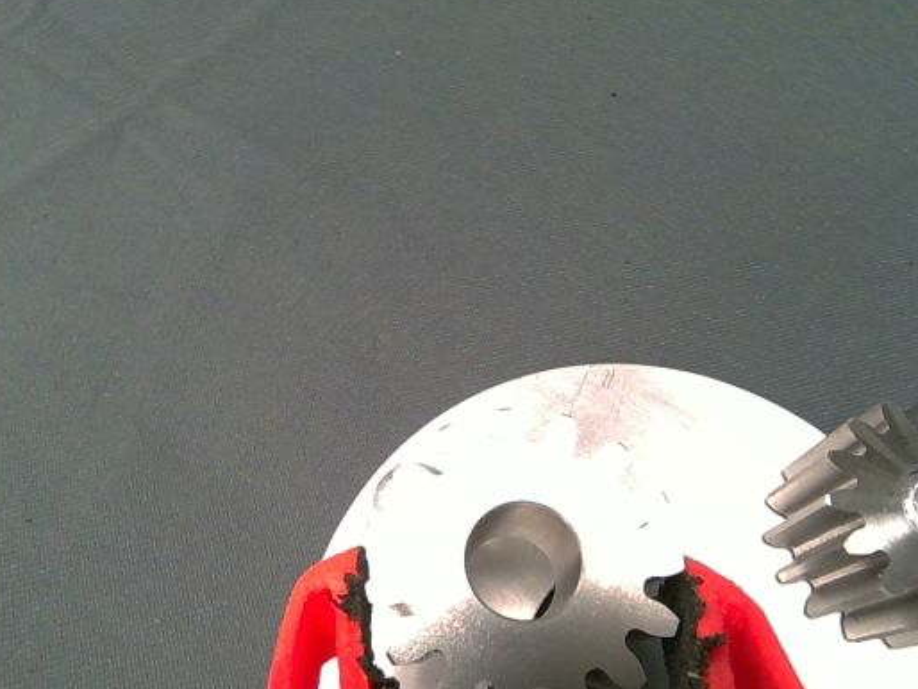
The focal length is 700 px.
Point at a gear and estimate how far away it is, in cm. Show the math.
Pixel: (893, 509)
Edge pixels: (885, 404), (885, 643)
Size in pixels = 643 − 404 = 239 px
Actual size ≈ 4.2 cm
Distance = focal length × actual size ÷ size in pixels = 700 × 4.2 ÷ 239 = 12.3 cm
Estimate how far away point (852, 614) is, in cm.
12.7
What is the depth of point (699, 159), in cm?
18.9
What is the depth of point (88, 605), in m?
0.137
